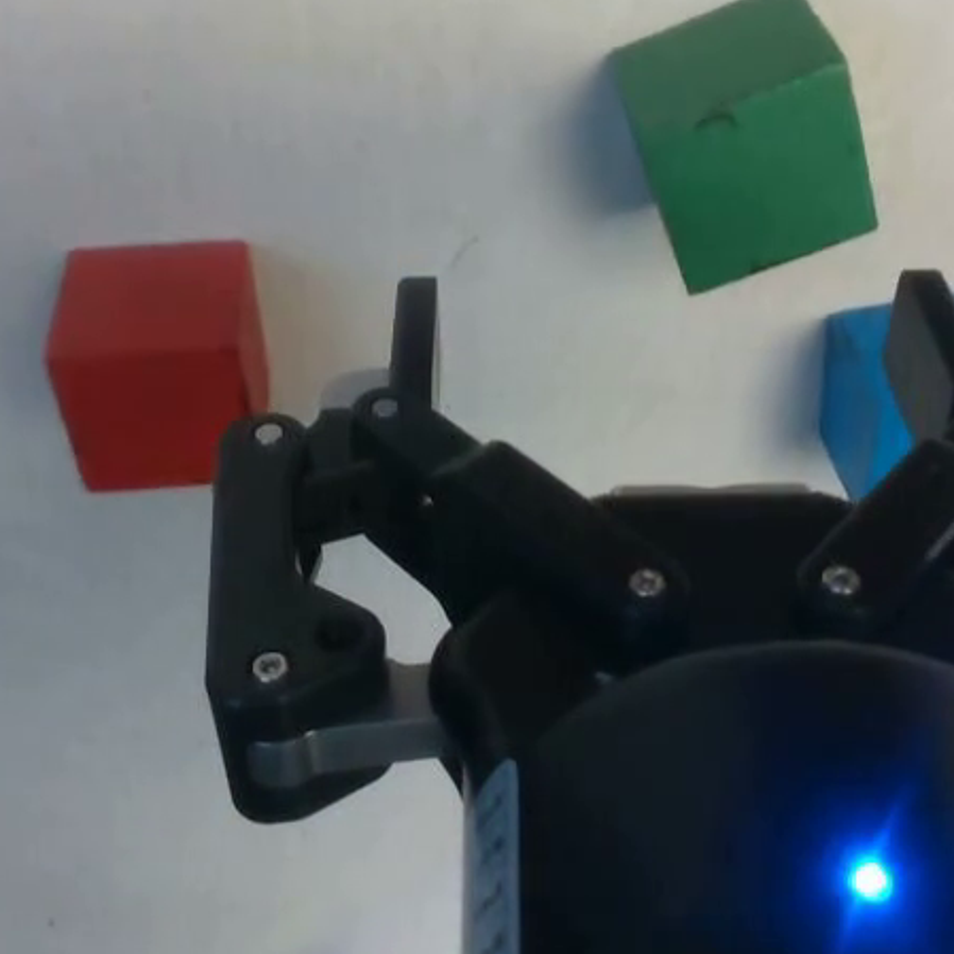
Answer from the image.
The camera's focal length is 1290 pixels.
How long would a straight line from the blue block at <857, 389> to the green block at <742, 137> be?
Around 11.0 cm, point to point.
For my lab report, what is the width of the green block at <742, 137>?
Close to 5.1 cm.
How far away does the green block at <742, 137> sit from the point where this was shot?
The camera is 30.8 cm from the green block at <742, 137>.
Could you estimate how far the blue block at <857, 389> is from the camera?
Somewhere near 38.9 cm.
